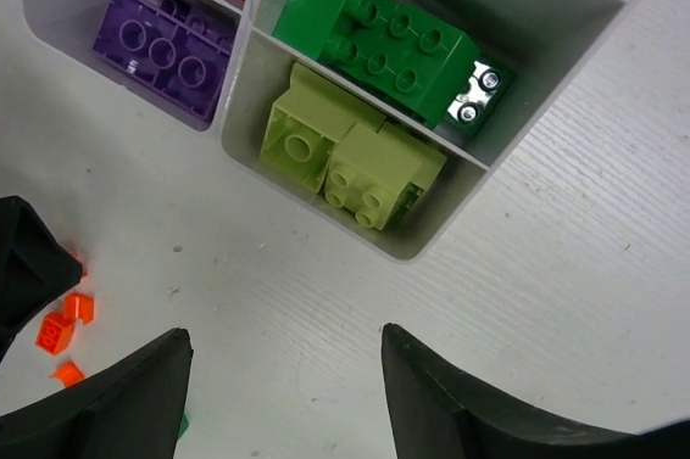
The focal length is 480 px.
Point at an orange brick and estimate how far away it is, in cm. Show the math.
Position in the image: (57, 331)
Edges: (46, 351), (64, 316)
Size in the image = √((64 − 46)² + (351 − 316)²) = 39 px
True size ≈ 2.7 cm
Depth = focal length × true size / size in the image = 480 × 2.7 / 39 = 33.2 cm
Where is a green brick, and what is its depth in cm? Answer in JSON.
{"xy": [379, 173], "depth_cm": 18.6}
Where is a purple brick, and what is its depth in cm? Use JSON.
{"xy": [146, 43], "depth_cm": 21.5}
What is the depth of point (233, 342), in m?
0.298
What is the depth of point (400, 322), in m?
0.272
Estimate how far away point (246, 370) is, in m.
0.302
